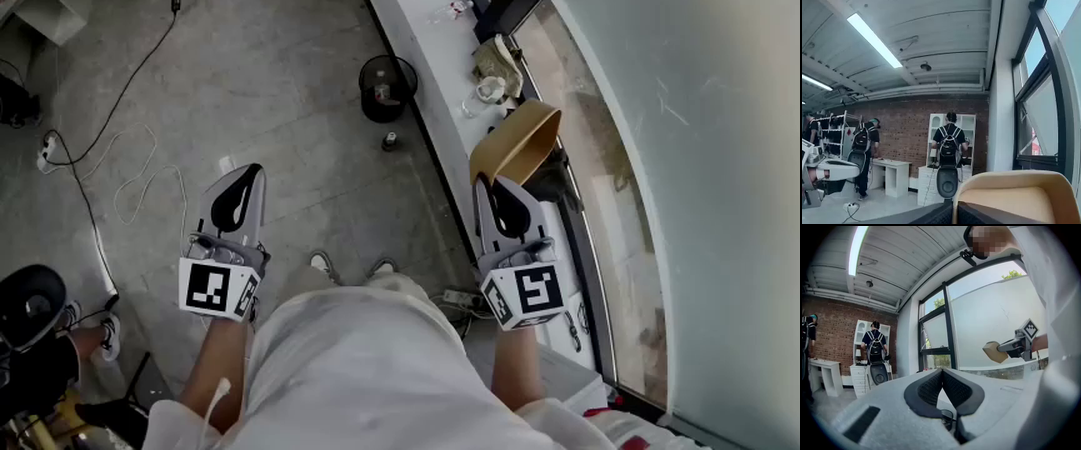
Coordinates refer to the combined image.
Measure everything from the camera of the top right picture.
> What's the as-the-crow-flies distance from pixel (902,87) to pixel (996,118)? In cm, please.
237.8 centimeters
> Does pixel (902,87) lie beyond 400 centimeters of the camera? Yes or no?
no
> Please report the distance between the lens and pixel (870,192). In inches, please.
79.6 inches
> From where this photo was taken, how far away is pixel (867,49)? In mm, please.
2213 millimeters
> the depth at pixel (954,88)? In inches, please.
106.9 inches
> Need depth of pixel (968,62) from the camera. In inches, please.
95.7 inches
